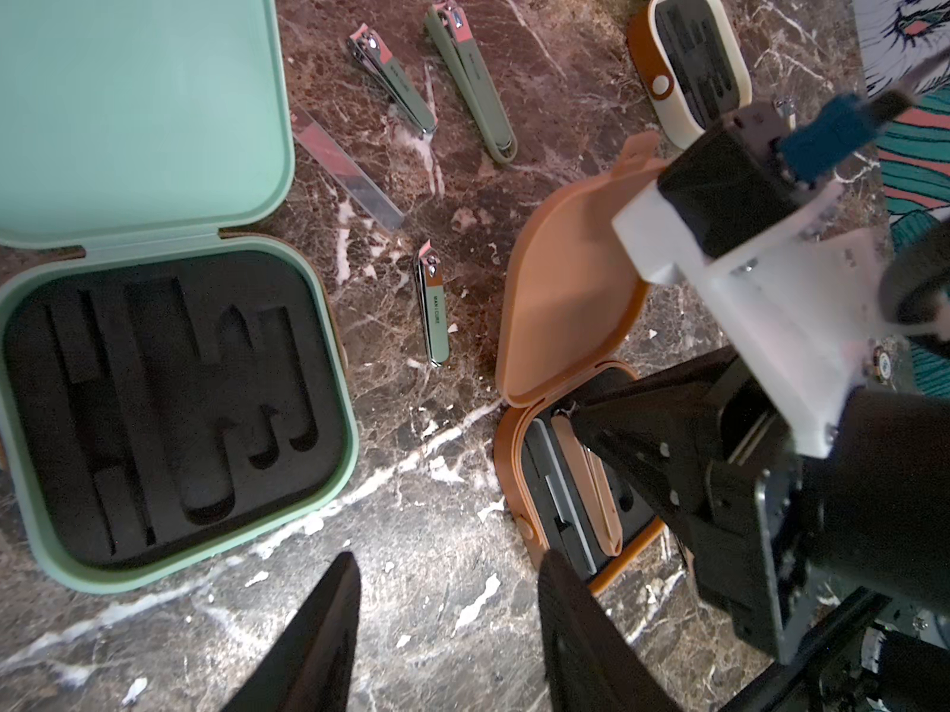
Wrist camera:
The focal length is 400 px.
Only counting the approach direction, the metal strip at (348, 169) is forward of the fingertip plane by 15.3cm.
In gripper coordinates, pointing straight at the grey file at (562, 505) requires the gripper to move down.
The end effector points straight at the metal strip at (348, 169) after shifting 4.8cm to the left and 7.1cm up.
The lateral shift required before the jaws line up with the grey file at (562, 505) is 6.5cm to the right.
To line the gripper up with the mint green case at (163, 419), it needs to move 10.6cm to the left.
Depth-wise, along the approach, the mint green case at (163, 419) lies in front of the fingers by 6.0cm.
